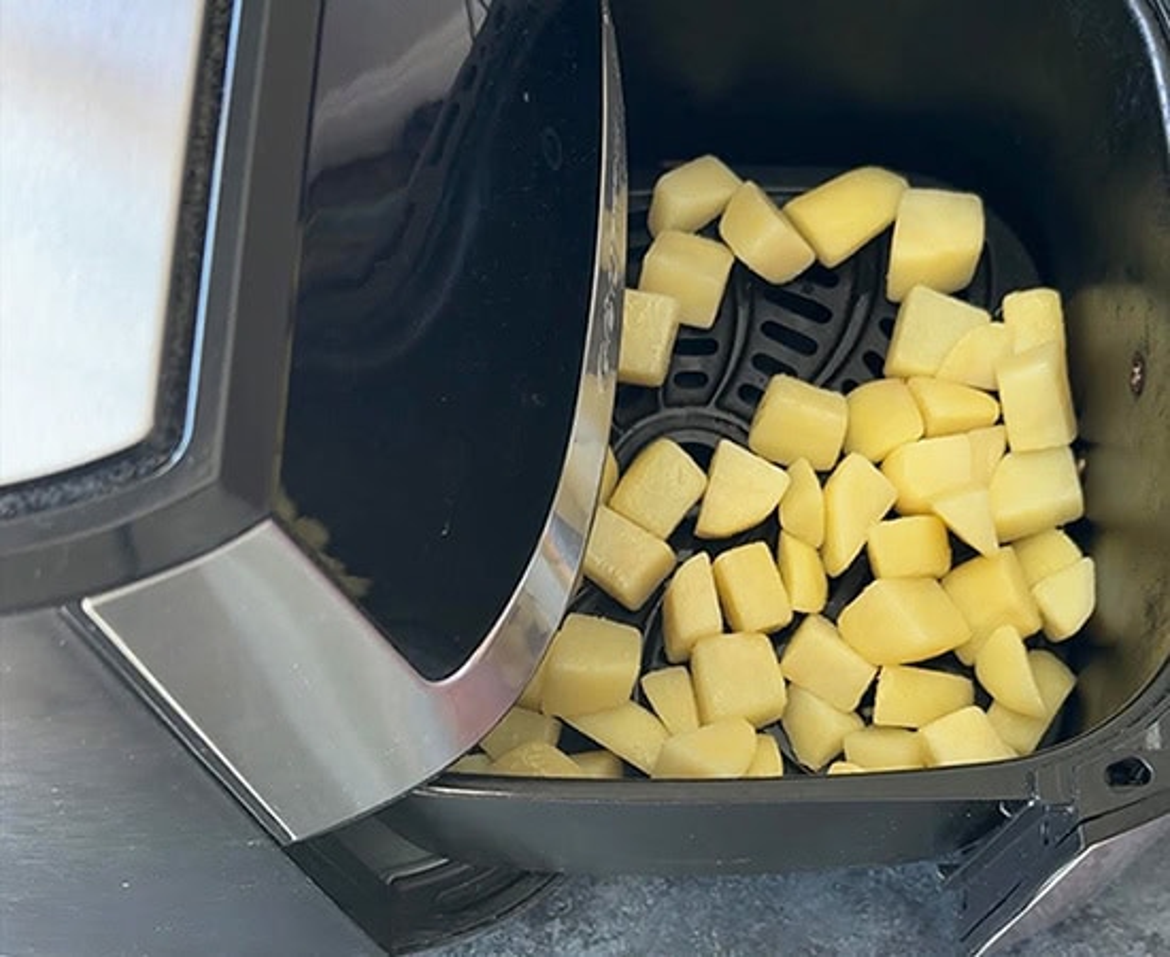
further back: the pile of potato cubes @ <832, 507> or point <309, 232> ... pile of potato cubes @ <832, 507>
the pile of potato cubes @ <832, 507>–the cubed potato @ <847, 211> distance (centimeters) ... 9.9
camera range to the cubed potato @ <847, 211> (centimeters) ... 78.3
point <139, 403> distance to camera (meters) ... 0.520
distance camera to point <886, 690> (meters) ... 0.723
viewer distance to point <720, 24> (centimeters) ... 76.6
